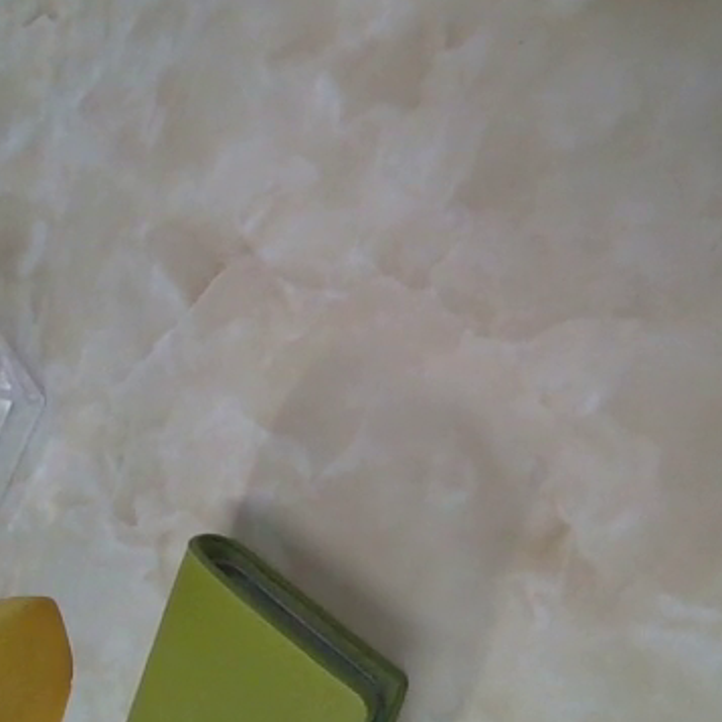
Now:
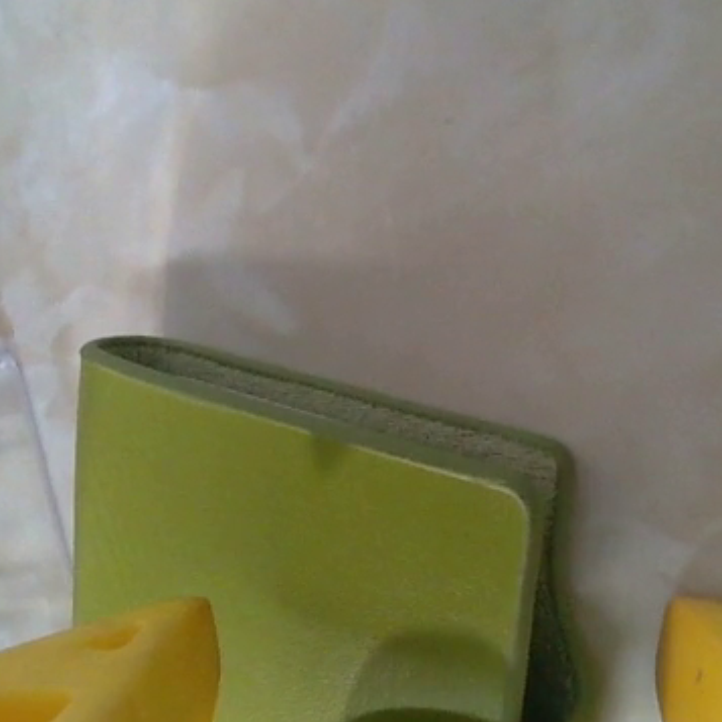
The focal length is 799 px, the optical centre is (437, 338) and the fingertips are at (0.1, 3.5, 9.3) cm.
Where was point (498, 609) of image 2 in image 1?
out of view
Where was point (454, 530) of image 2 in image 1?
[333, 703]
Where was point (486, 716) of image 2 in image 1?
out of view
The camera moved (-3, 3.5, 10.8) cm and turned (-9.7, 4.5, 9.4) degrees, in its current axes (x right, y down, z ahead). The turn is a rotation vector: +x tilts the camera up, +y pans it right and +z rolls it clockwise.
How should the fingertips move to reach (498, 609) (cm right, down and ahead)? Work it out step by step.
Same point in image 1: out of view, so can't triangulate
Depth by eye ~ 8.5 cm
Right of the camera = (x - centre x) * depth / focal length = (498 - 437) * 8.5 / 799 = 0.6 cm
Down from the camera = (y - centre y) * depth / focal length = (609 - 338) * 8.5 / 799 = 2.9 cm
From the fingertips = (right, down, depth) - fingertips = (0.6, 2.9, 8.5) - (0.1, 3.5, 9.3) = (0.5, -0.6, -0.8) cm
Is that point where the fingertips would close? yes
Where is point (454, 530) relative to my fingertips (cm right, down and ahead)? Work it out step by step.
Same point in image 1: (333, 703)
Lens distortion: small
Without the rotation = (333, 703) rotated by (9.7, -4.5, -9.4) degrees = (324, 569)
Shift in x = 324 - 454 = -130 px
Pixels from centre = 324 - 437 = -113 px
Depth = (focal length * move right - pixels from centre * move ahead) / shift = (799 * (-3) - (-113) * 10.8) / (-130) = (-2397 - (-1220.4)) / (-130) = -1176.6 / (-130) = 9.1 cm
Right of the camera = (x - centre x) * depth / focal length = (454 - 437) * 9.1 / 799 = 0.2 cm
Down from the camera = (y - centre y) * depth / focal length = (530 - 338) * 9.1 / 799 = 2.2 cm
From the fingertips = (right, down, depth) - fingertips = (0.2, 2.2, 9.1) - (0.1, 3.5, 9.3) = (0.1, -1.3, -0.2) cm
Is that point where the fingertips would close? maybe
